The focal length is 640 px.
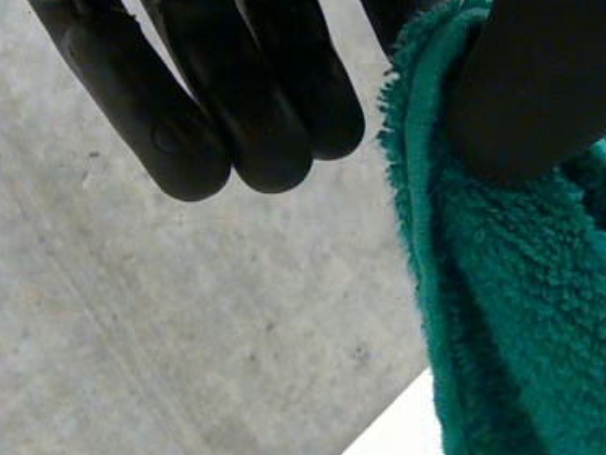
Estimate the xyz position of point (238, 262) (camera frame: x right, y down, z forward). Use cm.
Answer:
(-7.0, 3.7, 70.6)

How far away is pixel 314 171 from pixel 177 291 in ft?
0.706

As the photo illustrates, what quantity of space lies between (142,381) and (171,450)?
3.01 inches

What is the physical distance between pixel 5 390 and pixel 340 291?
1.180 feet

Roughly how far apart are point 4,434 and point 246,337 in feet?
0.793

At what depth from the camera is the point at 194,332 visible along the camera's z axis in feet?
2.216

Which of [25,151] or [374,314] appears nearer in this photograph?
[25,151]

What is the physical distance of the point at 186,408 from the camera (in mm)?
664

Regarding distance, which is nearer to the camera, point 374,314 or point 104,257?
point 104,257

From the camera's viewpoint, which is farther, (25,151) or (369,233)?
(369,233)

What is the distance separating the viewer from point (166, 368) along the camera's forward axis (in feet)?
2.165

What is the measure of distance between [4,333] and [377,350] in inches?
15.98

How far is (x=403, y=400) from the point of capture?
29.98 inches

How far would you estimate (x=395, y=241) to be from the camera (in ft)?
2.653

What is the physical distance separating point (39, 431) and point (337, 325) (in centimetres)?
32.6

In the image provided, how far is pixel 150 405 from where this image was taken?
2.128 feet

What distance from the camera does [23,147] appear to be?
24.19 inches

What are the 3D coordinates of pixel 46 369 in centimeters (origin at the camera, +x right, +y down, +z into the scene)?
(-23.6, 13.1, 61.0)

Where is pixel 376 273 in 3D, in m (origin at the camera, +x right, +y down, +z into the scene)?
(0.091, 0.057, 0.788)

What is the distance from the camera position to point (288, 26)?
132 mm

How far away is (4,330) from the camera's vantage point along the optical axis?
0.596 meters
